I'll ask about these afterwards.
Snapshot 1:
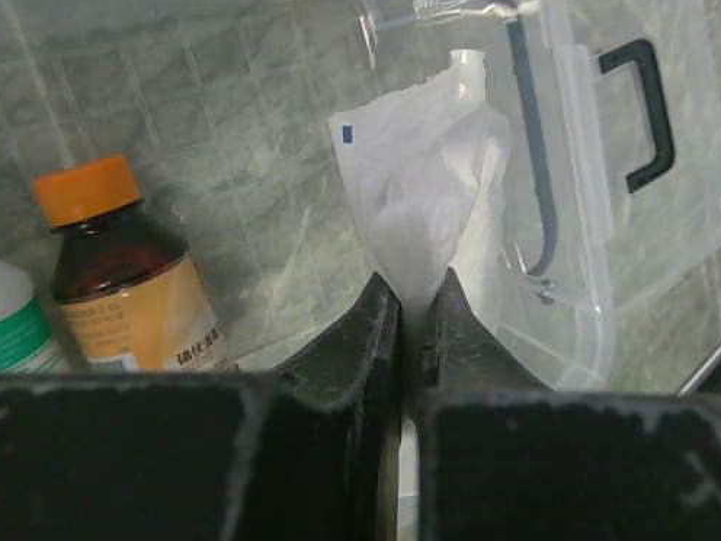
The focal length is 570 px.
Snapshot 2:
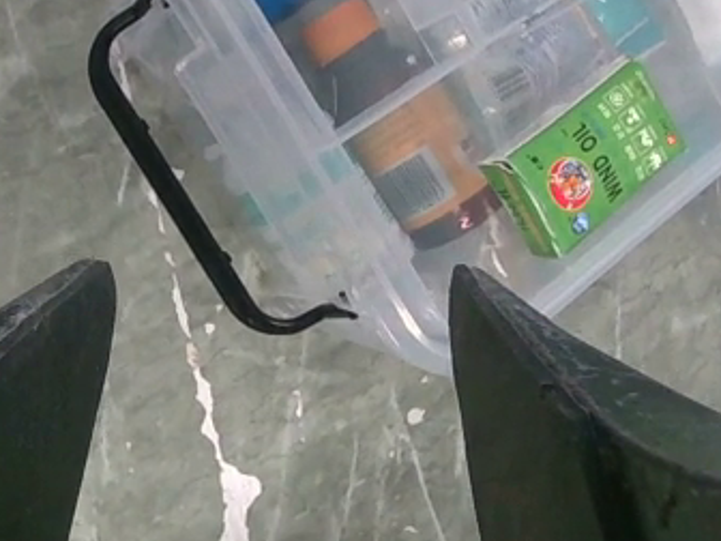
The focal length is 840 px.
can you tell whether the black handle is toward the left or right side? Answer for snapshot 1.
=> right
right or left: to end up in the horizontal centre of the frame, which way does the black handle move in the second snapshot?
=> right
